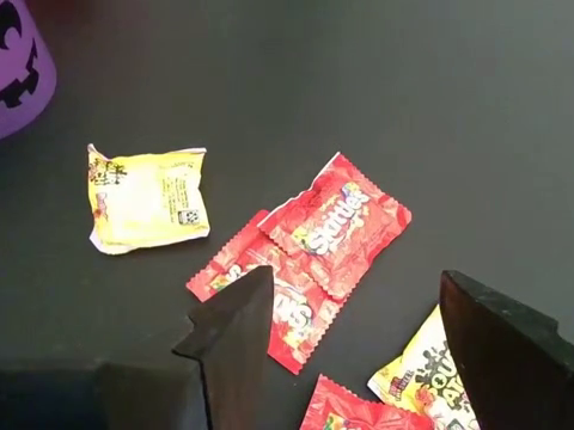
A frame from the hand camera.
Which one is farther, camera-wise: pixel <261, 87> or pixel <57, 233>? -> Pixel <261, 87>.
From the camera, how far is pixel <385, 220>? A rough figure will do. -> About 26 cm.
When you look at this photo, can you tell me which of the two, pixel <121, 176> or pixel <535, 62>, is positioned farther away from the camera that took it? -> Pixel <535, 62>.
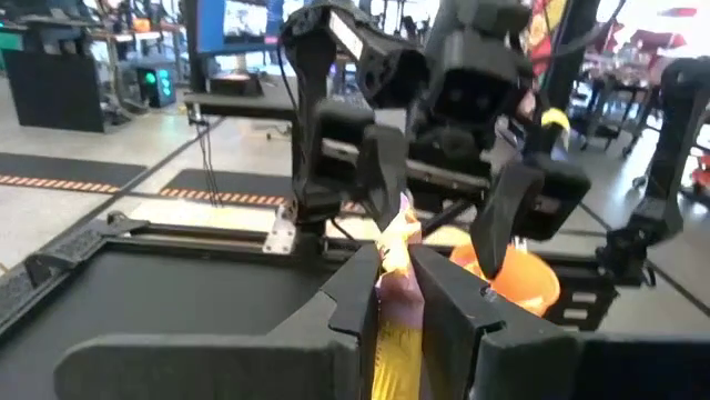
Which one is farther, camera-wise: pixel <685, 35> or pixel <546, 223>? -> Pixel <685, 35>.
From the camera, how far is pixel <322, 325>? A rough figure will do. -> About 6 cm.
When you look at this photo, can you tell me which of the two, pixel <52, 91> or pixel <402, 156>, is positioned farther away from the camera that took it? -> Pixel <52, 91>.
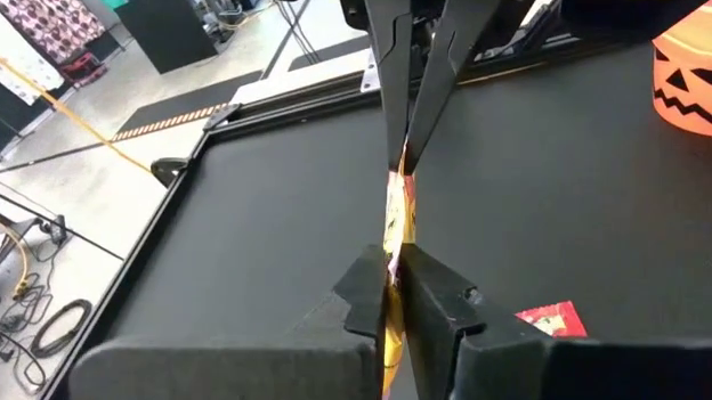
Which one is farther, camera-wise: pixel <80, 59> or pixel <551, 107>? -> Pixel <80, 59>.
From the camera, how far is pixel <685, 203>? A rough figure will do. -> About 28 cm.
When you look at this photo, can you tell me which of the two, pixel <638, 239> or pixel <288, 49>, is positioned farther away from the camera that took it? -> Pixel <288, 49>.
